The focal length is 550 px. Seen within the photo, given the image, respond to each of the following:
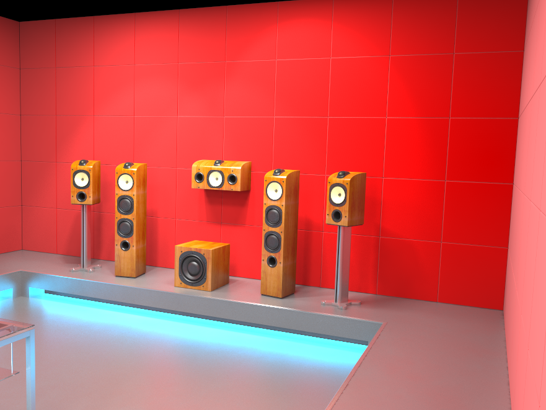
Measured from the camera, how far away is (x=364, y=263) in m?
4.73

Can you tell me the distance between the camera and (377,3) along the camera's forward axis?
454cm

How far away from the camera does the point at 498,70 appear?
167 inches

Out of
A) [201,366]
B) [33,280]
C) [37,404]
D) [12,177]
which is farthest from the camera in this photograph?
[12,177]

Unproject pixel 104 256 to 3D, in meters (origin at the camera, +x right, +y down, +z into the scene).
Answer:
(-1.77, 0.54, 5.75)

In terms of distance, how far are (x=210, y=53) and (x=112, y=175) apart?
5.31 ft

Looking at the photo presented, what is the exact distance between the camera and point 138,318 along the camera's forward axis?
462 centimetres

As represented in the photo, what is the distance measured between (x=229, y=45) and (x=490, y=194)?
2.61m

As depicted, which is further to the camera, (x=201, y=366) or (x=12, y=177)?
(x=12, y=177)

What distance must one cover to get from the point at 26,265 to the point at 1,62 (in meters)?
2.17

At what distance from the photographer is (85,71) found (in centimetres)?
566

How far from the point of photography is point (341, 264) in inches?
169

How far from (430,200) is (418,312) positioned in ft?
3.03

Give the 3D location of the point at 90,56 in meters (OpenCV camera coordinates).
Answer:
(-1.87, -1.52, 5.62)

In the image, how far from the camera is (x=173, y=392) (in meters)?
3.23

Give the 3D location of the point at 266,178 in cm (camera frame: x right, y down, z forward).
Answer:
(-5, -22, 446)

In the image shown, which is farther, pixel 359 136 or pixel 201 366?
pixel 359 136

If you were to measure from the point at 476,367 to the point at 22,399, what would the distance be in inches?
102

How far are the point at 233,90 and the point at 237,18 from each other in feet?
2.10

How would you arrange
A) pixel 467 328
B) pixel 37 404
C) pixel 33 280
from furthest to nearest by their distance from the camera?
pixel 33 280 → pixel 467 328 → pixel 37 404

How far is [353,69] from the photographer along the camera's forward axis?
183 inches

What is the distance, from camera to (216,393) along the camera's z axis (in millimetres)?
3233

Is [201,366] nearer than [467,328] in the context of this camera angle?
Yes
